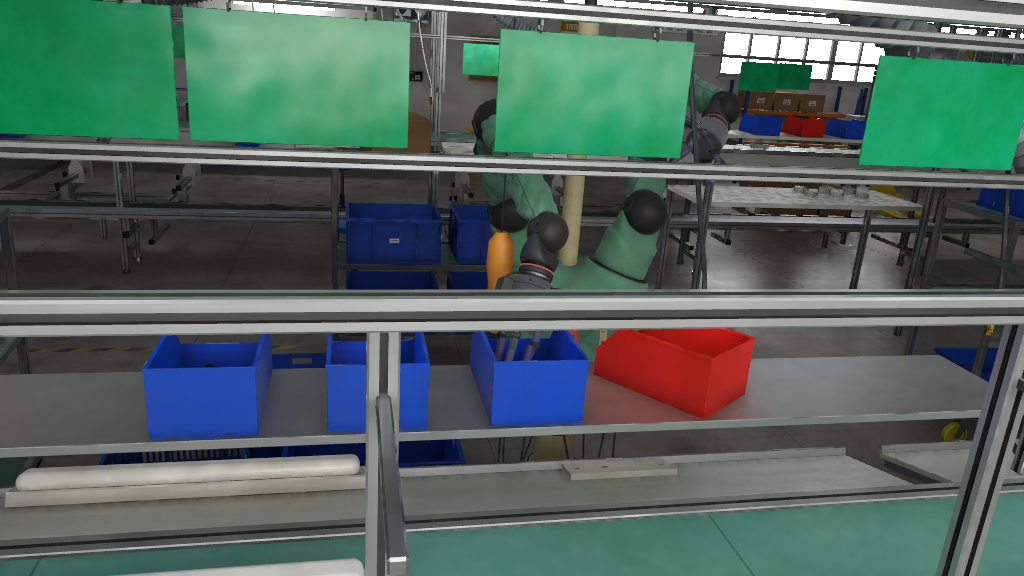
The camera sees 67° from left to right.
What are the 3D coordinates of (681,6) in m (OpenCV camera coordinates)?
(1.413, -2.347, 6.430)

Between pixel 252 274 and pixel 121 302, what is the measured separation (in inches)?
215.12

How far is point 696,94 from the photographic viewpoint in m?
1.90

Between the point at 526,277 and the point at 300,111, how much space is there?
0.47 meters

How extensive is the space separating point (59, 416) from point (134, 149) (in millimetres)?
418

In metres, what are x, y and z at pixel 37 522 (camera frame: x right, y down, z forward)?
(-0.763, 0.377, 1.240)

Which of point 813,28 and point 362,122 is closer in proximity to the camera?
point 362,122

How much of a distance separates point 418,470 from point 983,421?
3.195 feet

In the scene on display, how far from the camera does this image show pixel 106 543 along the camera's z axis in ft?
3.61

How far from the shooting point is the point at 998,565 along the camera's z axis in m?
1.19

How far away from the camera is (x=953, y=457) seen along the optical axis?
66.55 inches

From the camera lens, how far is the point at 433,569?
110.0cm

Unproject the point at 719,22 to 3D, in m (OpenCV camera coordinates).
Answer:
(0.328, -0.419, 1.218)

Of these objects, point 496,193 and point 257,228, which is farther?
point 257,228

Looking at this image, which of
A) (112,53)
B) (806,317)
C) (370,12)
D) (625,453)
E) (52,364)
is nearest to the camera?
(806,317)

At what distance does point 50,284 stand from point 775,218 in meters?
5.63

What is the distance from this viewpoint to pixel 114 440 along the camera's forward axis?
1101 millimetres

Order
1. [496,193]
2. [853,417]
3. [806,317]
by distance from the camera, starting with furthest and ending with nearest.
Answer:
1. [496,193]
2. [853,417]
3. [806,317]

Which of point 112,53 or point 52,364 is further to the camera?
point 52,364

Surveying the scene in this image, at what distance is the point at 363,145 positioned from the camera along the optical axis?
117.5 cm

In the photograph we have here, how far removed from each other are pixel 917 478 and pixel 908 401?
31.4 centimetres

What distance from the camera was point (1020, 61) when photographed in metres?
6.86

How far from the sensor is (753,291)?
61.3 centimetres
